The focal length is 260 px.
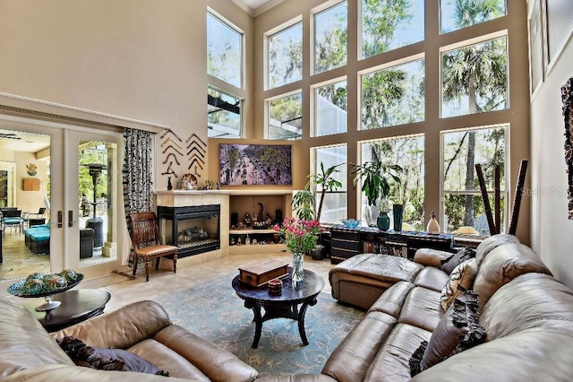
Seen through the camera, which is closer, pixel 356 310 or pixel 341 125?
pixel 356 310

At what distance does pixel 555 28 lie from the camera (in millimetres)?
2359

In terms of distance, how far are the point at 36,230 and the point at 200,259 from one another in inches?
98.2

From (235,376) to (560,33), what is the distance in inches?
138

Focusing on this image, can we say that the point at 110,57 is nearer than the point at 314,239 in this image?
No

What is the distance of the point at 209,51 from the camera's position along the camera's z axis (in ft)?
20.6

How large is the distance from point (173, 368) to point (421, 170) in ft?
15.8

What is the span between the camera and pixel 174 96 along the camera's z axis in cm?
523

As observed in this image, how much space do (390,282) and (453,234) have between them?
2305 millimetres

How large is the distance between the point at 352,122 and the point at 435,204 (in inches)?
89.9

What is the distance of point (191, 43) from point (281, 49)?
2361 millimetres

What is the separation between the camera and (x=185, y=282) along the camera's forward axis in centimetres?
410

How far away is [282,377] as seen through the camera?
1.32 m

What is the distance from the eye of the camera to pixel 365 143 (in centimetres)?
555

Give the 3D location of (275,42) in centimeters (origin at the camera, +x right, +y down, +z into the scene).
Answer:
(-30, -391, 700)

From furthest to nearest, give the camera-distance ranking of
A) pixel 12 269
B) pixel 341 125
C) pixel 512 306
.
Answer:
pixel 341 125 > pixel 12 269 > pixel 512 306

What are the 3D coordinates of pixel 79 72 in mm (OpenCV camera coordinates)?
(-3102, -1776, 3965)

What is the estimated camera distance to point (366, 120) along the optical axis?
18.2 ft

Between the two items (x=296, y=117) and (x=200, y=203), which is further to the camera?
(x=296, y=117)

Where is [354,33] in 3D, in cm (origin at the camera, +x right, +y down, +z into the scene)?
(143, -329, 554)

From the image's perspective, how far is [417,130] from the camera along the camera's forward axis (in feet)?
15.9

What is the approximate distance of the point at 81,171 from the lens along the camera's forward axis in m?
4.18

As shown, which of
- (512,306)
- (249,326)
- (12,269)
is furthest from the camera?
(12,269)
